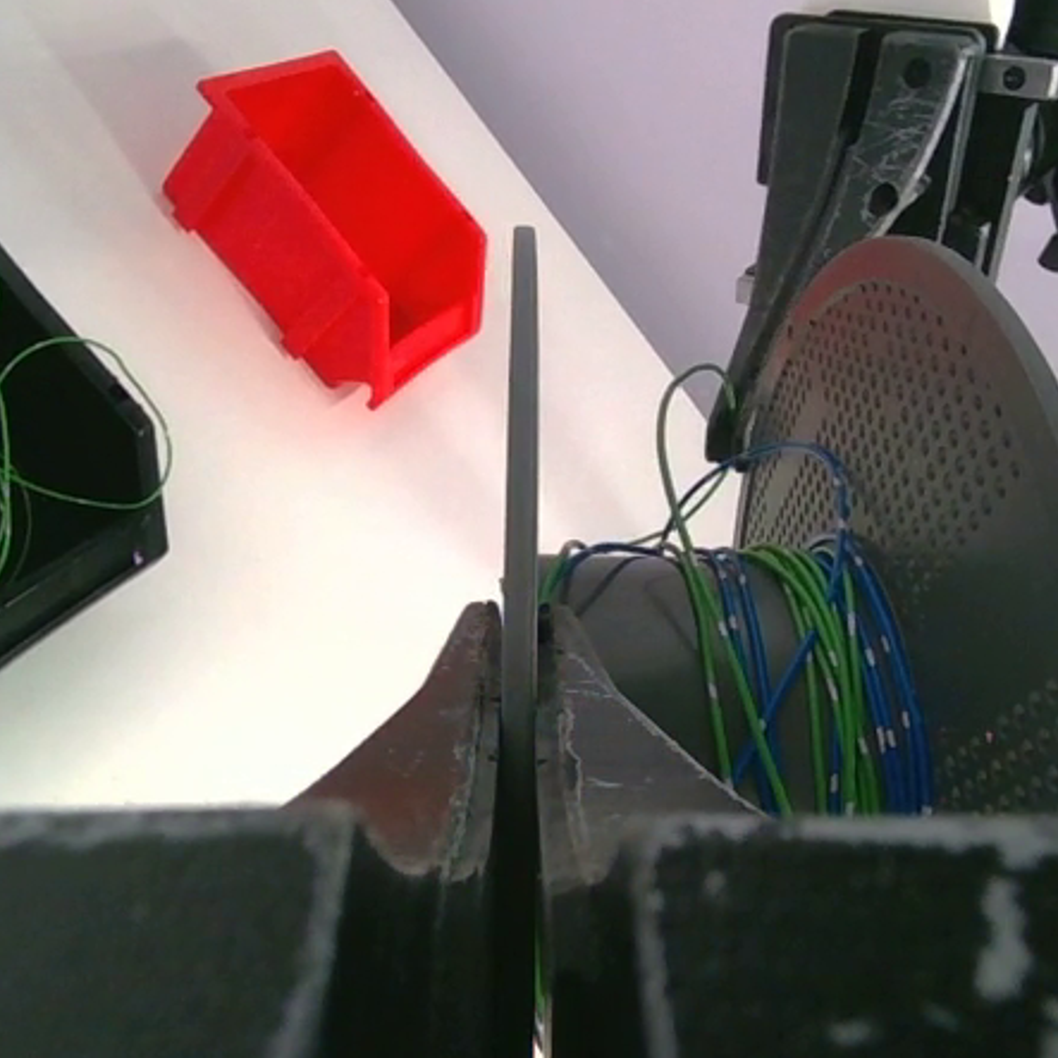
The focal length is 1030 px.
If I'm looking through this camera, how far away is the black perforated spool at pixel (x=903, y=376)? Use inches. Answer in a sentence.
From the viewpoint of this photo, the black perforated spool at pixel (x=903, y=376) is 7 inches away.
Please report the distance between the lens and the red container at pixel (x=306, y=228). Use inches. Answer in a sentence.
The red container at pixel (x=306, y=228) lies at roughly 21 inches from the camera.
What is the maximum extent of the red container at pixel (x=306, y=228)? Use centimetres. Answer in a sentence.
A ruler laid along the red container at pixel (x=306, y=228) would read about 19 centimetres.
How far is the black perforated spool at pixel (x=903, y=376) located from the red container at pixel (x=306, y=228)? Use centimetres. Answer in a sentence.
The straight-line distance between the black perforated spool at pixel (x=903, y=376) and the red container at pixel (x=306, y=228) is 42 centimetres.
